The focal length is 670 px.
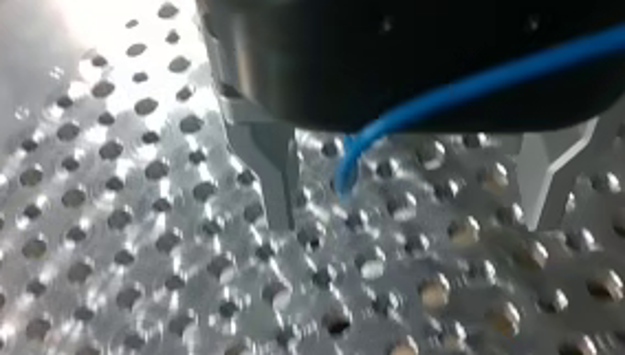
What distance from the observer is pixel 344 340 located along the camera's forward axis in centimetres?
18.2

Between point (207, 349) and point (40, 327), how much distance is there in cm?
5.4

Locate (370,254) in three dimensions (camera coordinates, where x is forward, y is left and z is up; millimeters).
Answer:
(193, -17, -22)

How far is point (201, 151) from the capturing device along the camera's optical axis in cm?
22.6

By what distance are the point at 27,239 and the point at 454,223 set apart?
0.447 feet

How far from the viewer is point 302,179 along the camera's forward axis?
0.210 meters

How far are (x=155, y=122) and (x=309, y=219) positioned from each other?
7.0cm

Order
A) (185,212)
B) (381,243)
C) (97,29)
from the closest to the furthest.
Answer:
1. (381,243)
2. (185,212)
3. (97,29)

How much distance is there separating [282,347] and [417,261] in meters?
0.045

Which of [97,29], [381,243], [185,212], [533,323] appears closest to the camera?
[533,323]

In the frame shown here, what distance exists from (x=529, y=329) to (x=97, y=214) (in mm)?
138

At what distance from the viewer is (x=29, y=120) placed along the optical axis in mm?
248

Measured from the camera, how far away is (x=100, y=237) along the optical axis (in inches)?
8.55

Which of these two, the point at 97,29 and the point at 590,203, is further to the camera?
the point at 97,29

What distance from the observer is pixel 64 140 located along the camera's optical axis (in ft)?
0.789

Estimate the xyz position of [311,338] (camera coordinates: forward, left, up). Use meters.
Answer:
(0.185, 0.000, -0.045)

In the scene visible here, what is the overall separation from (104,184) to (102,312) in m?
0.045

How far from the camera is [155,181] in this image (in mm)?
223

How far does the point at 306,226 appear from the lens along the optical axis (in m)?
0.202

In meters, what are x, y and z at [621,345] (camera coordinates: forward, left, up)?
(0.166, -0.079, -0.043)

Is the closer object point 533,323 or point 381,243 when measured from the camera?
point 533,323

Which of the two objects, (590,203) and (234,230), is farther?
(234,230)

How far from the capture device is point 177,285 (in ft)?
0.665
